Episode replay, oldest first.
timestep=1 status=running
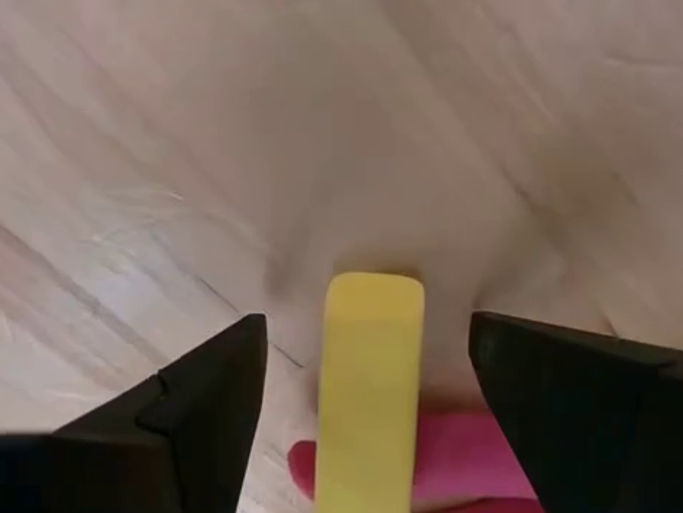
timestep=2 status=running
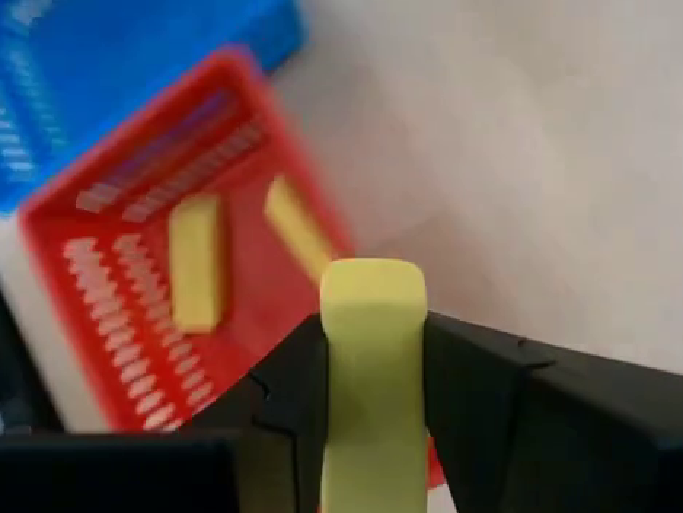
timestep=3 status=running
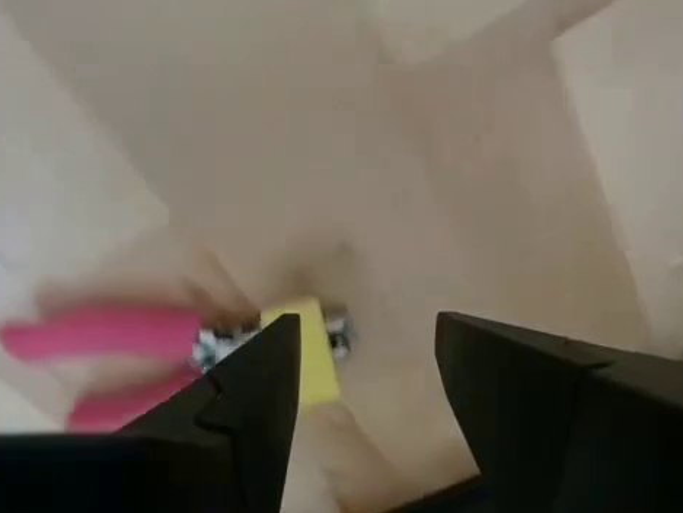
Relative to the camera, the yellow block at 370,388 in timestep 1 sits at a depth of 9.9 centimeters.
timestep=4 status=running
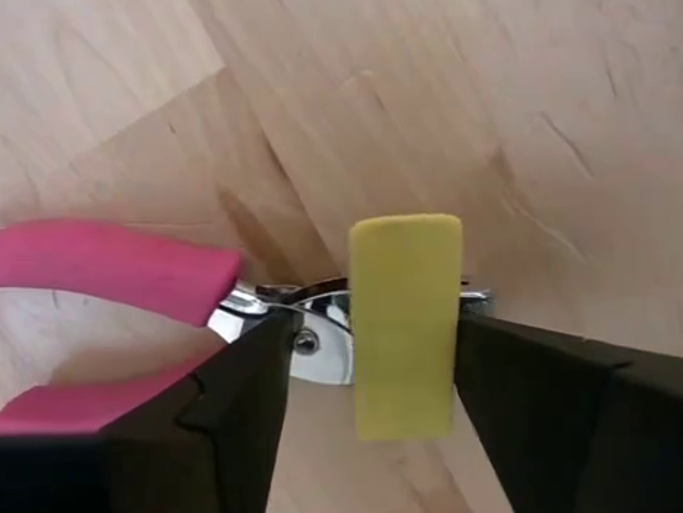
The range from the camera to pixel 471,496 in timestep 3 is 25.5 centimeters.
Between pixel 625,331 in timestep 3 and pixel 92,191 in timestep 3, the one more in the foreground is pixel 92,191 in timestep 3.
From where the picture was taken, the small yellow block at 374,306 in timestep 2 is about 9.2 centimeters away.
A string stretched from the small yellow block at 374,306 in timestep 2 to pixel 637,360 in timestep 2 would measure 13.0 centimeters.
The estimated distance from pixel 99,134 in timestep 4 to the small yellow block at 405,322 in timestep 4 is 7.9 centimeters.
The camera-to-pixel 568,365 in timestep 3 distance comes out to 6.4 centimeters.
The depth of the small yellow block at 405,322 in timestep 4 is 9.5 centimeters.
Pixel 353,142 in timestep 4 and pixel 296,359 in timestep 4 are 5.0 centimeters apart.
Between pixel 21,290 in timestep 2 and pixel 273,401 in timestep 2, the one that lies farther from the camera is pixel 21,290 in timestep 2.
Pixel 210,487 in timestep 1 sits 7.2 centimeters from the camera.
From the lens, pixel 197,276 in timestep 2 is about 20.4 centimeters away.
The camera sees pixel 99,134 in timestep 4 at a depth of 10.5 centimeters.
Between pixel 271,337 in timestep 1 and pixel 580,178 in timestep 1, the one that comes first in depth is pixel 580,178 in timestep 1.
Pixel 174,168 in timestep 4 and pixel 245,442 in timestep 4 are 6.4 centimeters apart.
